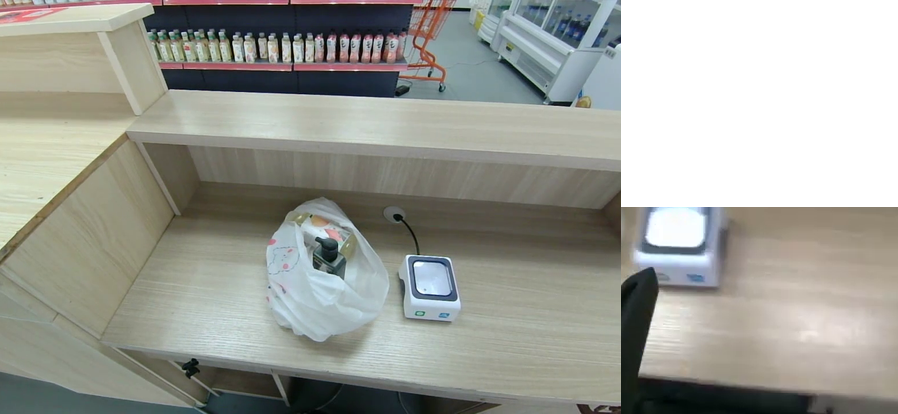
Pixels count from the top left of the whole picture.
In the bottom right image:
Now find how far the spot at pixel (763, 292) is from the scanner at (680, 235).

Close to 11.9 cm.

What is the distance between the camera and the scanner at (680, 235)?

Estimated at 39.1 cm.

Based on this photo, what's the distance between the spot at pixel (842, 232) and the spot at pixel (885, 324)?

It's about 13.5 cm.

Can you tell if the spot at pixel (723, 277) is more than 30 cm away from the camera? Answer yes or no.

Yes

